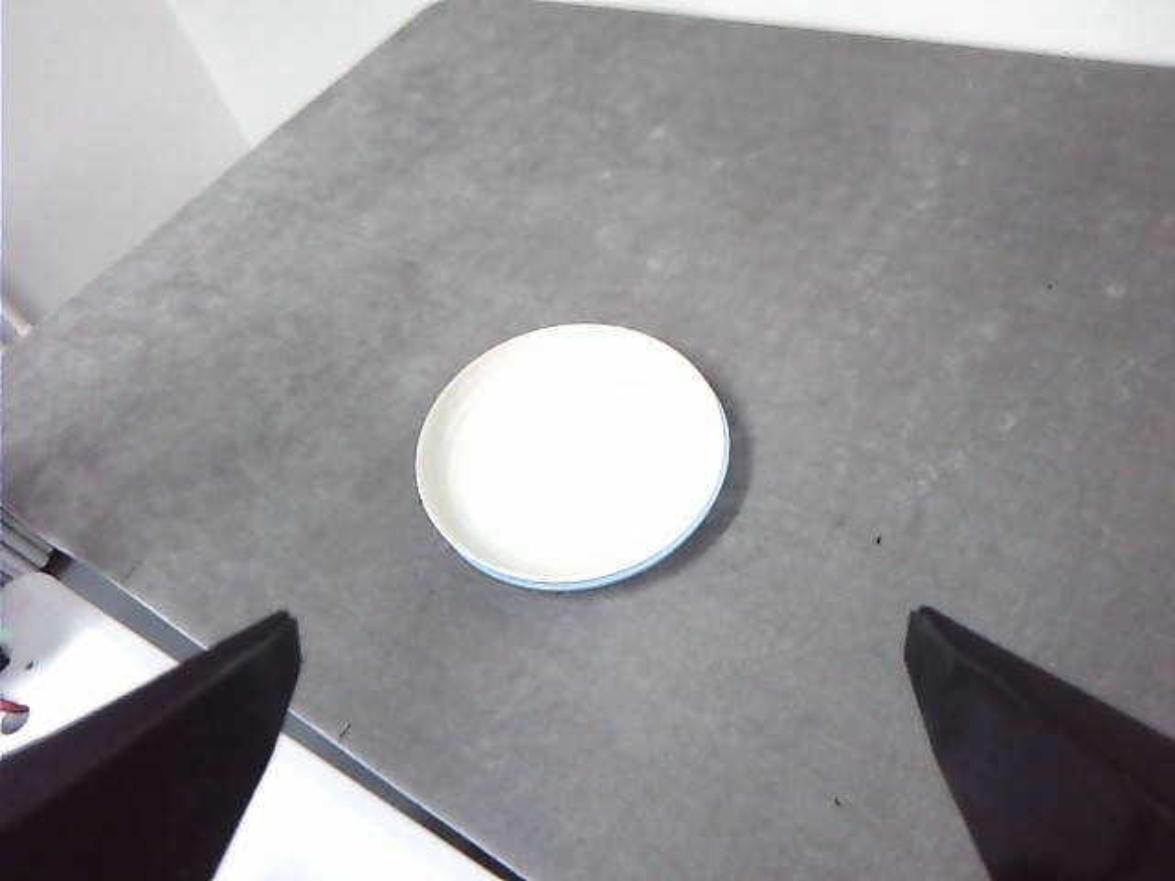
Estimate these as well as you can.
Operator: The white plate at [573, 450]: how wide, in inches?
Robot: Around 7.9 in, I'd say.
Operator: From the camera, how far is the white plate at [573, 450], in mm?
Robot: Its depth is about 562 mm.
